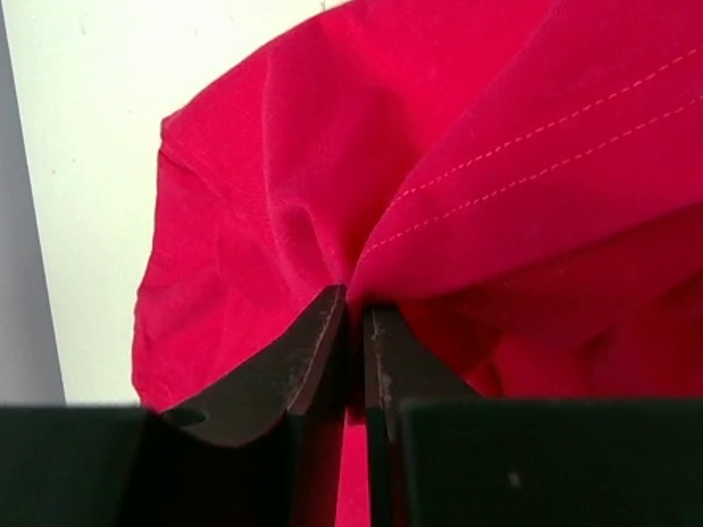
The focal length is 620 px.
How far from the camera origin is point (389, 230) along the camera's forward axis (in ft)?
0.41

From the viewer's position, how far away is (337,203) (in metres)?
0.15

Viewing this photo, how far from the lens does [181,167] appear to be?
0.24 m

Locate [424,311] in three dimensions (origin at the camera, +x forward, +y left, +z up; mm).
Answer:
(132, -16, -10)

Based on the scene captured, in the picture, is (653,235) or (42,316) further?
(42,316)

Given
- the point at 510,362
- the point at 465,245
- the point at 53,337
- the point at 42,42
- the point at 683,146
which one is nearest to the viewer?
the point at 683,146

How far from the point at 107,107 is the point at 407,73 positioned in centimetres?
19.3

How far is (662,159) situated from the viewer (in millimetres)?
99

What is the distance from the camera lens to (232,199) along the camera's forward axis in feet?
0.72

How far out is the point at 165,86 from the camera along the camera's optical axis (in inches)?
9.90

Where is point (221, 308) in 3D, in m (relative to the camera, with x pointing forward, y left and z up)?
(0.245, 0.050, -0.017)

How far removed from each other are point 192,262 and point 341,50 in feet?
0.41

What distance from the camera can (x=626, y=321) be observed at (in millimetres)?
121

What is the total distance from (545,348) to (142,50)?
209 mm

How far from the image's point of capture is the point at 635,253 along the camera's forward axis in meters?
0.11

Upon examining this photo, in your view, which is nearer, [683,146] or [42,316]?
[683,146]

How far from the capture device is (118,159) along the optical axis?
295mm

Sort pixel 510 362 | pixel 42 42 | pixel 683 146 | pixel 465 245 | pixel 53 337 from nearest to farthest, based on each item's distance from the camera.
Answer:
pixel 683 146, pixel 465 245, pixel 510 362, pixel 42 42, pixel 53 337

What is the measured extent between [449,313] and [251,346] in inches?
4.71

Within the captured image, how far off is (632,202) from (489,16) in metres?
0.06

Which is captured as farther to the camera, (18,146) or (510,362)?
(18,146)

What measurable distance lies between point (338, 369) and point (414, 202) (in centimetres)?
3.5

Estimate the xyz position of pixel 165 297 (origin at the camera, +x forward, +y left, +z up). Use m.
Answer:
(0.270, 0.079, -0.014)
